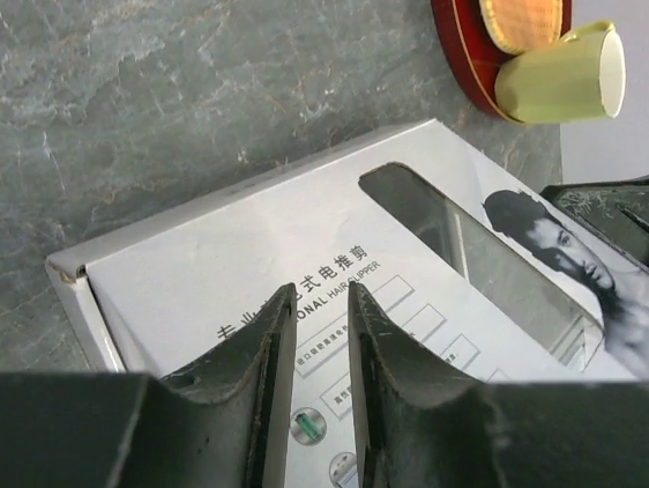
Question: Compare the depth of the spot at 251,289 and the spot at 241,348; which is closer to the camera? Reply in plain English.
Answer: The spot at 241,348 sits closer.

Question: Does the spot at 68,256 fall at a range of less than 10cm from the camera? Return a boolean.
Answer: False

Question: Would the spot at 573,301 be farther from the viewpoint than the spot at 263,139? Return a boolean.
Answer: False

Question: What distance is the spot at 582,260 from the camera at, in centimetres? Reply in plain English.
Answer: I'd say 26.7cm.

